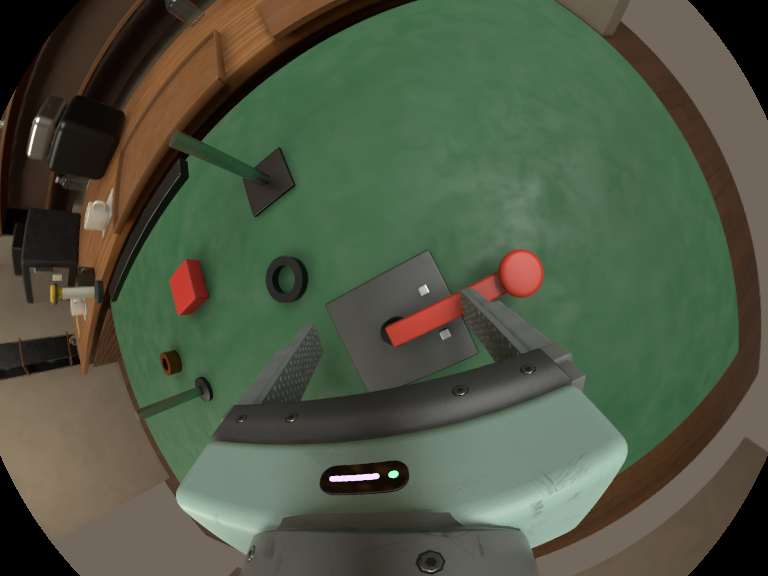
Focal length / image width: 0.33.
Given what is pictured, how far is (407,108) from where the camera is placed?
0.232 metres

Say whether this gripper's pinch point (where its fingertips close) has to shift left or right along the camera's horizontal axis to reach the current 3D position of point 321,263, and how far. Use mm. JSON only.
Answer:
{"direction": "left", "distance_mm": 70}

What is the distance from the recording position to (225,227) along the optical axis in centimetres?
30.0

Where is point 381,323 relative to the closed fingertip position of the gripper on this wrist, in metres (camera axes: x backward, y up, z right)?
(-0.058, -0.009, -0.006)

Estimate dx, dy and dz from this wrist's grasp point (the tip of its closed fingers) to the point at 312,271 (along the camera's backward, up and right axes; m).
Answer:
(-0.080, 0.043, -0.081)

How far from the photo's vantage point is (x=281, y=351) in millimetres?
145

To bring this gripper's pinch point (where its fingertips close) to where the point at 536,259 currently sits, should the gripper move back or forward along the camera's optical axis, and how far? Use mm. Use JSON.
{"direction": "back", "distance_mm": 24}

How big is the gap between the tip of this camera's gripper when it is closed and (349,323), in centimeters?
7.8

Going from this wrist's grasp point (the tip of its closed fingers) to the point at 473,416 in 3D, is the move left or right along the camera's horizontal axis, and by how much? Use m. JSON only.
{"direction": "right", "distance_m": 0.018}

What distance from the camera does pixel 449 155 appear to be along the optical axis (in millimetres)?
224

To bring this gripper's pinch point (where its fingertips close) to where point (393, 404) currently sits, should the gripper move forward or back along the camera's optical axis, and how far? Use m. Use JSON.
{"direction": "back", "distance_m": 0.119}

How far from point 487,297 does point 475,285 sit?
0.013 m

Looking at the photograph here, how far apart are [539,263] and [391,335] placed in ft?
0.420

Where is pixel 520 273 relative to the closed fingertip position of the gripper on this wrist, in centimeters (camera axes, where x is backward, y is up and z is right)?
(2.1, 3.6, 9.4)

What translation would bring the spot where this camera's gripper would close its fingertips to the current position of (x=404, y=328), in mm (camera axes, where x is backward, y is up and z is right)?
(-14, -7, 13)

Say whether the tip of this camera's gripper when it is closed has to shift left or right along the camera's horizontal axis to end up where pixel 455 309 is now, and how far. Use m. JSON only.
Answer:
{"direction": "right", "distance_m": 0.051}

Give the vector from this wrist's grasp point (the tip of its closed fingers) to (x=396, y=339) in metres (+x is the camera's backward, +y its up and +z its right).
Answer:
(-0.016, -0.016, 0.006)

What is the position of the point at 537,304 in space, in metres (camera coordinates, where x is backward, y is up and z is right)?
(-0.208, -0.016, 0.145)

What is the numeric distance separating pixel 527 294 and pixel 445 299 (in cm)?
6.3

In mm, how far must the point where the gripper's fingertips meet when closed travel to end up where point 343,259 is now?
100
